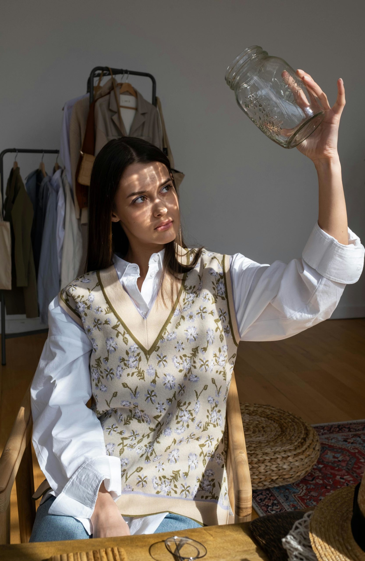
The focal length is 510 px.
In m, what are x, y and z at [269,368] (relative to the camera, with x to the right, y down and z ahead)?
(0.58, 0.58, 3.40)

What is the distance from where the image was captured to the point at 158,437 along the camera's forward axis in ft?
3.87

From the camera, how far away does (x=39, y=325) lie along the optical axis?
4242 millimetres

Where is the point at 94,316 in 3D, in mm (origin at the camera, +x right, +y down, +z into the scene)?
(-215, 89, 1247)

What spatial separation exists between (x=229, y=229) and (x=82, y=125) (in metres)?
1.90

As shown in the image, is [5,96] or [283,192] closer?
[5,96]

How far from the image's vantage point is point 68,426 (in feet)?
3.79

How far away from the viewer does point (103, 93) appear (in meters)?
3.04

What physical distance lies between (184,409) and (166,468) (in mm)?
136

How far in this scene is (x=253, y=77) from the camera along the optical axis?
1025 millimetres

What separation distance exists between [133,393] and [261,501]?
1040mm

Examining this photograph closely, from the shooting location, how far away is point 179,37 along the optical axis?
13.7ft

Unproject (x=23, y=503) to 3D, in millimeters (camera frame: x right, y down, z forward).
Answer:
(-367, 514, 1177)

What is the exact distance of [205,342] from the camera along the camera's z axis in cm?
121

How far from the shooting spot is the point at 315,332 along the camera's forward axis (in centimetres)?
424

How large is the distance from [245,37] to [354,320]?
2.67 m

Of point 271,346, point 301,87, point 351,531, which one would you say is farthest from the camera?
point 271,346

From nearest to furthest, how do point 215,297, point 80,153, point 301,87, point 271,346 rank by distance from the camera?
point 301,87 < point 215,297 < point 80,153 < point 271,346

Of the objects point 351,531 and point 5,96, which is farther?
point 5,96

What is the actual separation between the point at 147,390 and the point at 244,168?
3577 millimetres

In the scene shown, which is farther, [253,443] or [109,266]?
[253,443]

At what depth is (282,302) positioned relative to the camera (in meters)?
1.11

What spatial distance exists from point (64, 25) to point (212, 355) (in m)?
3.59
